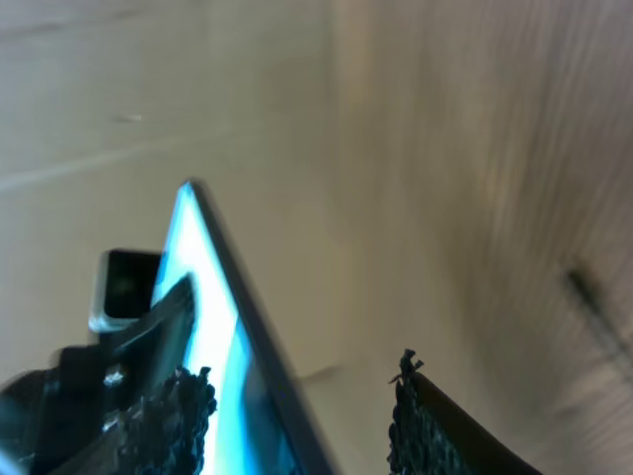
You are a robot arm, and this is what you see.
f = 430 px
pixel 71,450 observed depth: 17 cm
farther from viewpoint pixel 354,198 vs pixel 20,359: Pixel 20,359
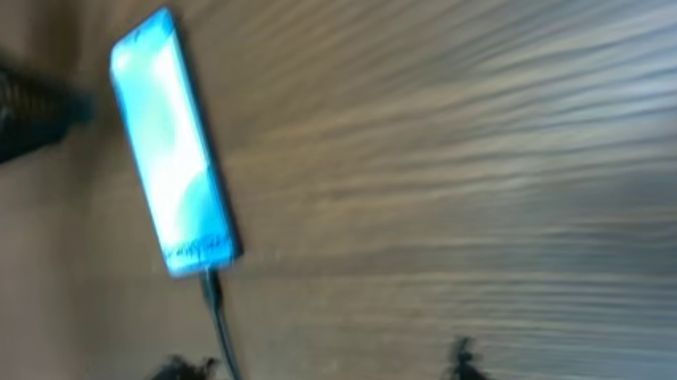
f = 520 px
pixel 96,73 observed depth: 38 cm
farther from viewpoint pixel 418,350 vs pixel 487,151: Pixel 418,350
